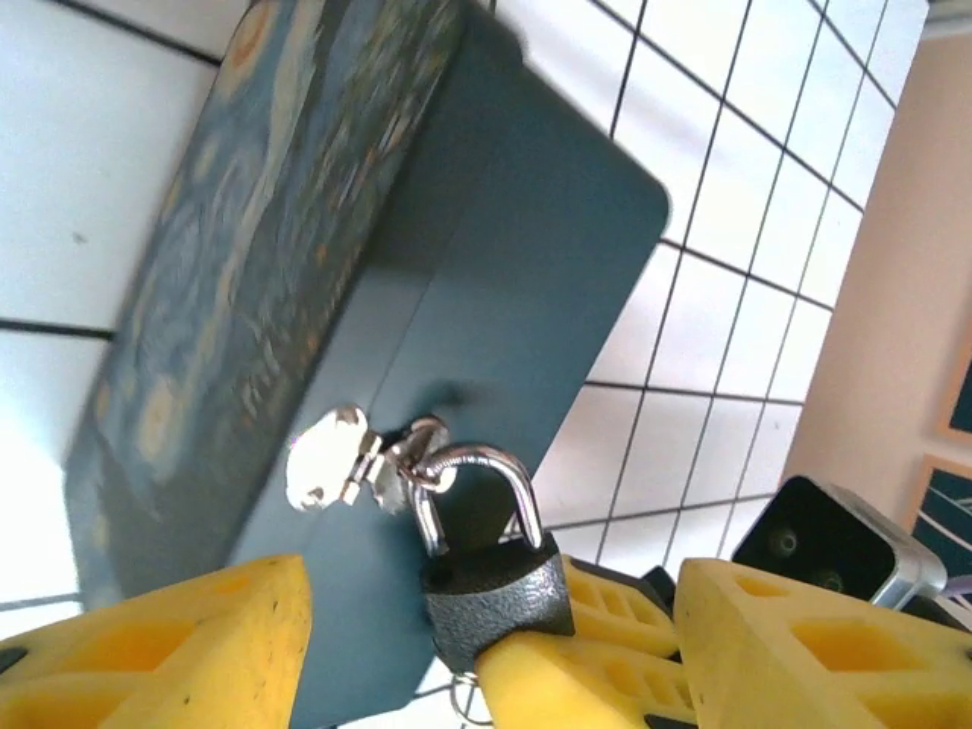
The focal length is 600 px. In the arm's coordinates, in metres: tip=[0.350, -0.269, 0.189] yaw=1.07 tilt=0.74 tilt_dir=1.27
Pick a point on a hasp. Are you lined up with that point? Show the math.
Hasp: at (380, 456)
Spot straight below the gripper: (349, 481)
Gap right in the picture ≈ 0.007 m
Gap up in the picture ≈ 0.004 m
Picture right, in the arm's axes = (cos(yaw), sin(yaw)) = (cos(1.07), sin(1.07)) = (0.480, 0.877)
Picture up, in the arm's axes = (-sin(yaw), cos(yaw)) = (-0.877, 0.480)
Move = gap right * picture right + gap up * picture up = 0.007 * (0.480, 0.877) + 0.004 * (-0.877, 0.480) = (0.000, 0.008) m
Goal = tip + move = (0.350, -0.269) + (0.000, 0.008) = (0.350, -0.261) m
Distance to move = sqrt(0.000^2 + 0.008^2) = 0.008 m
Lined up (within 0.02 m)? 0.008 < 0.02, so yes
